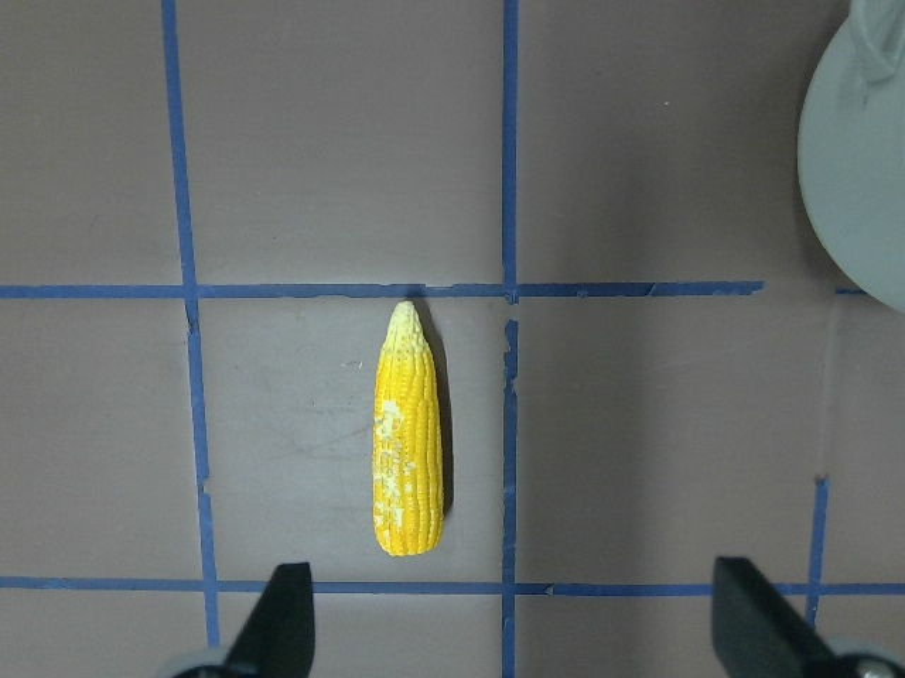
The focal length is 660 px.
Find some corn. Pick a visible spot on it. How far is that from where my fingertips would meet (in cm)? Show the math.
Where the fingertips would meet: pixel (507, 576), depth ≈ 16.0 cm
Corn: pixel (407, 439), depth ≈ 45.7 cm
Ahead = object depth − fingertip depth = 45.7 − 16.0 = 29.7 cm
Right of the fingertips ≈ -4.6 cm
Down from the fingertips ≈ 1.1 cm
Straight-line distance = √(ahead² + right² + down²) = √(29.7² + (-4.6)² + 1.1²) = 30.1 cm
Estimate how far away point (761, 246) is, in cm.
47.1
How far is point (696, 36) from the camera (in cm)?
44.8
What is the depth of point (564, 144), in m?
0.463
